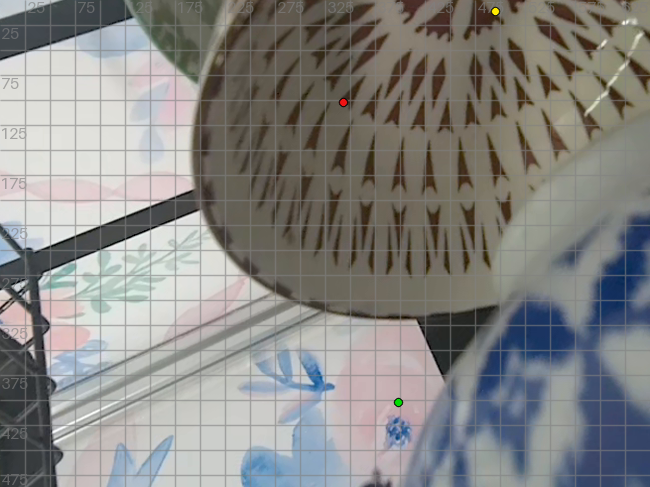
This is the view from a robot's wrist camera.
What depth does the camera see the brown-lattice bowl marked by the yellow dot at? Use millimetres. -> I'd estimate 140 mm.
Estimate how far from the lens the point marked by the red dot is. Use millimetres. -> Estimated at 138 mm.
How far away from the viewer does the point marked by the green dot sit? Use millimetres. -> I'd estimate 629 mm.
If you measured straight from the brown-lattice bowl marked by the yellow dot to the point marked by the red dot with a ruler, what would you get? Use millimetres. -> Around 39 mm.
